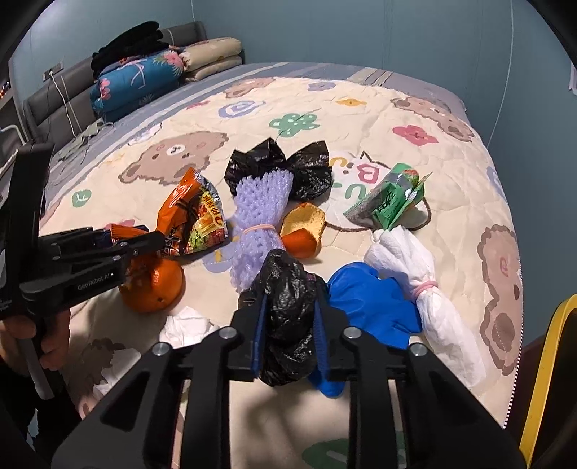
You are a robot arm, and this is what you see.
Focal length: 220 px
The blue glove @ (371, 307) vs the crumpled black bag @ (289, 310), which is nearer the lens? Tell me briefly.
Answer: The crumpled black bag is the nearer one.
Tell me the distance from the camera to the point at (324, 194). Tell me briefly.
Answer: The point at (324, 194) sits about 25.1 cm away.
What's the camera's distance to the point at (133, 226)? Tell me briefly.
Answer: That's 25.4 cm.
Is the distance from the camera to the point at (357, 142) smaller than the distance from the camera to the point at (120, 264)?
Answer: no
